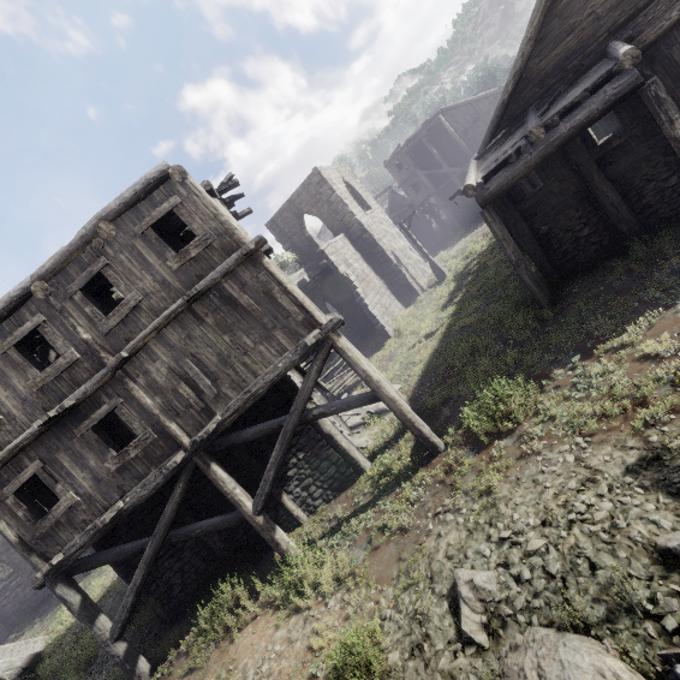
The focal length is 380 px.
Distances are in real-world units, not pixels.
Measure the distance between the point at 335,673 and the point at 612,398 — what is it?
707 cm

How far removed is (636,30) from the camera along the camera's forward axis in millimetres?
10014

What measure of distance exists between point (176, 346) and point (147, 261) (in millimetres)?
2256

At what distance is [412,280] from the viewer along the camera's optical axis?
2751 centimetres

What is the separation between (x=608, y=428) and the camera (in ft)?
23.2

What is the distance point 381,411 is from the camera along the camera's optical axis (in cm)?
1528

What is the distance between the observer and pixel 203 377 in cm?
972

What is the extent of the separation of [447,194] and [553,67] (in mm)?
30539

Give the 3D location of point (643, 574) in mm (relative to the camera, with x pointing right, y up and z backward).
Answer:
(3853, -2977, -4946)

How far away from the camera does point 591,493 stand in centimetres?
627

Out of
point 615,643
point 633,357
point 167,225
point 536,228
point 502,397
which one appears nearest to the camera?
point 615,643

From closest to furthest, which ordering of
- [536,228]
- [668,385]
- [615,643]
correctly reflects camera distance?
[615,643] → [668,385] → [536,228]

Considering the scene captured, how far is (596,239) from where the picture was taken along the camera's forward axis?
12.7 metres

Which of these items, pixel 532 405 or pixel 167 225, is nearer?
pixel 532 405

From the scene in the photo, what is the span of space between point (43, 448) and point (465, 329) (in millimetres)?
15035

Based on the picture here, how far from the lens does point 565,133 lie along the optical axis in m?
10.0

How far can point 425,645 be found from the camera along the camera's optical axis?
20.3ft

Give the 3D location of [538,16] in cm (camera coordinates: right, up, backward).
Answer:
(549, 895, -1049)

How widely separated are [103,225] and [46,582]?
29.2 ft

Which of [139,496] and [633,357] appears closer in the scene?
[633,357]

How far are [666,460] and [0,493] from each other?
13.8m

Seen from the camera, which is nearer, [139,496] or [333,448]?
[139,496]

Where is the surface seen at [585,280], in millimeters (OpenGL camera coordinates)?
(7978, 1945, -12479)
